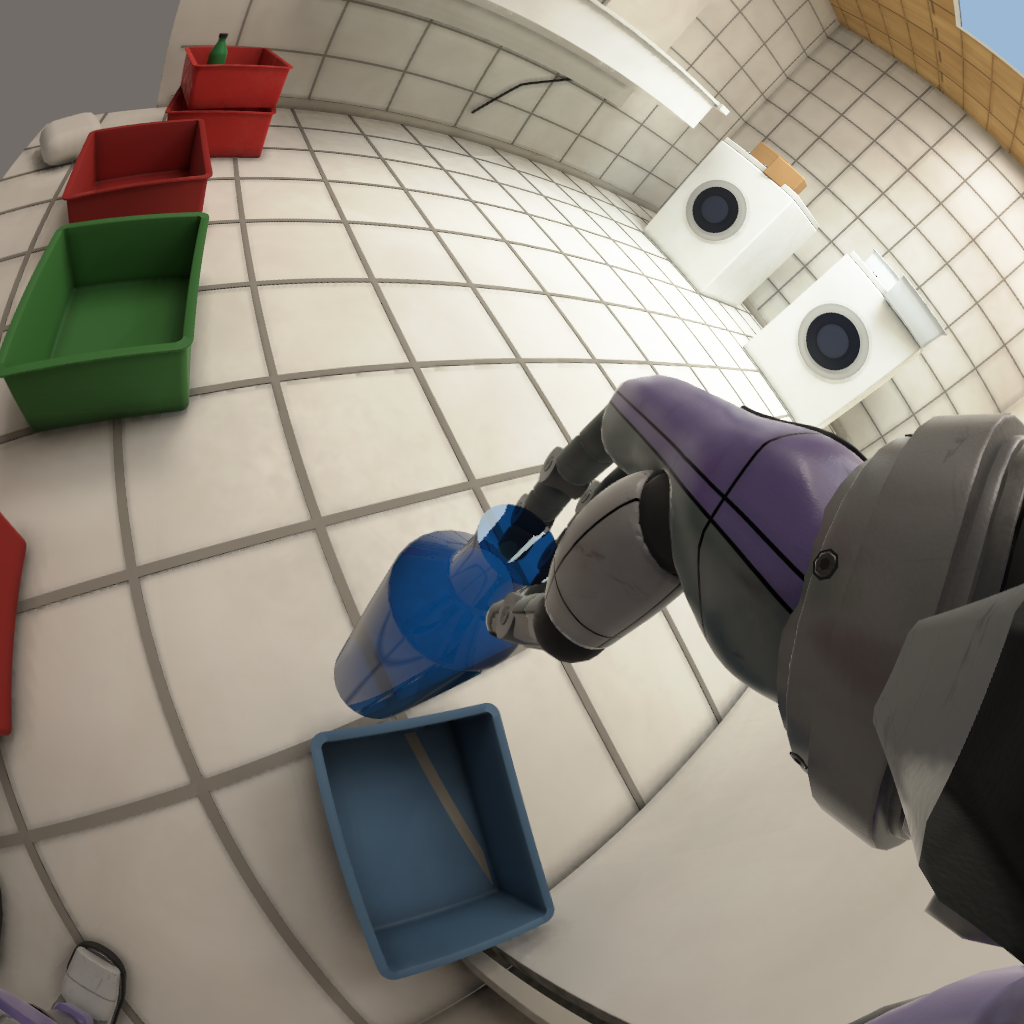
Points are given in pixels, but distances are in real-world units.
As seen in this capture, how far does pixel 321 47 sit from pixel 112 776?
2533 millimetres

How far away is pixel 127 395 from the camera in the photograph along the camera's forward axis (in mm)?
507

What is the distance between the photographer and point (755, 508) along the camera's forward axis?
0.06 m

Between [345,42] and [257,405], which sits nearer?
[257,405]

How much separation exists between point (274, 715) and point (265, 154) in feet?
5.58

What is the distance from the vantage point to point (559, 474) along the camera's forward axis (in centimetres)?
16.7

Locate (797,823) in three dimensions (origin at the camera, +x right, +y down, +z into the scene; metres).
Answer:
(0.351, 0.383, 0.386)

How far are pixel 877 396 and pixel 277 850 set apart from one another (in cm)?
367.8

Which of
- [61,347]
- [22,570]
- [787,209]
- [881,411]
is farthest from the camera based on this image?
[881,411]

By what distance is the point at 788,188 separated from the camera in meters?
1.71

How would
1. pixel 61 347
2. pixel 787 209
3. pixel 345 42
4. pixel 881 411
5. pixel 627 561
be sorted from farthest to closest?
1. pixel 881 411
2. pixel 787 209
3. pixel 345 42
4. pixel 61 347
5. pixel 627 561

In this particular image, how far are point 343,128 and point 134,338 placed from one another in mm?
1609

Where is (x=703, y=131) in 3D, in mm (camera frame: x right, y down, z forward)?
(1468, -2916, 2388)

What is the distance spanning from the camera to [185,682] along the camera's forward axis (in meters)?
0.45

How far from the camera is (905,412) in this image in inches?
88.04

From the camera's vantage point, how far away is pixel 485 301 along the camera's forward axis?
3.796 feet

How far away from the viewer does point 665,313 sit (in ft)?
5.99

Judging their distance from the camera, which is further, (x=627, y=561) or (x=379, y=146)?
(x=379, y=146)

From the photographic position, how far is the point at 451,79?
61.25 inches

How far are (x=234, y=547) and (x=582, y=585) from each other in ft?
2.05

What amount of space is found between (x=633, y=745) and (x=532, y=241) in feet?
5.49

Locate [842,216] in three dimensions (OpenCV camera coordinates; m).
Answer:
(2.359, -2.109, 2.133)

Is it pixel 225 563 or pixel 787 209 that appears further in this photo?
pixel 787 209
